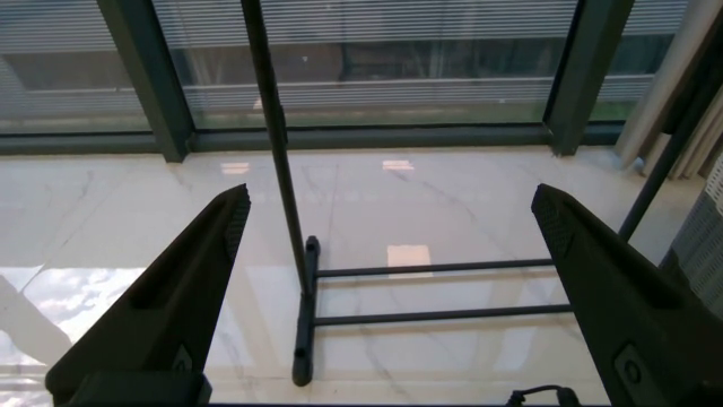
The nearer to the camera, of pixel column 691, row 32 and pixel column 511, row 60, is pixel column 691, row 32.
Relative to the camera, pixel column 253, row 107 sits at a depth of 1.4 metres.
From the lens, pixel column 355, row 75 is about 1.4 metres away.
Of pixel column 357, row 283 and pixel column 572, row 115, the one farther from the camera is pixel column 572, row 115.
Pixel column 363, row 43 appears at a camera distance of 1.3 metres.
